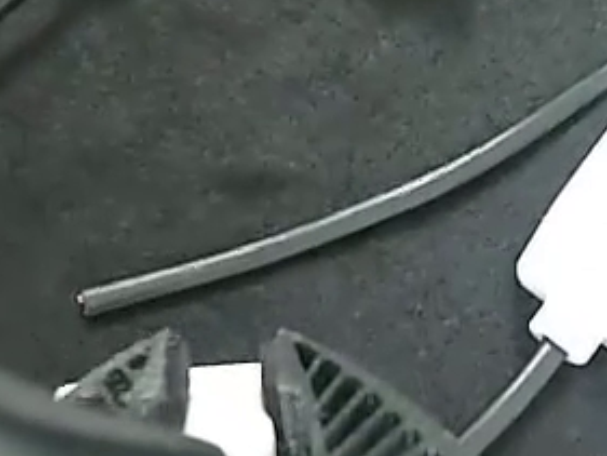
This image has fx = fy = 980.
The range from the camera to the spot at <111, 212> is 18.2 cm.
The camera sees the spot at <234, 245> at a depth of 18.2 cm.
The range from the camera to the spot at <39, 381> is 17.2 cm.
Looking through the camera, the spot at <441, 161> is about 19.0 cm away.
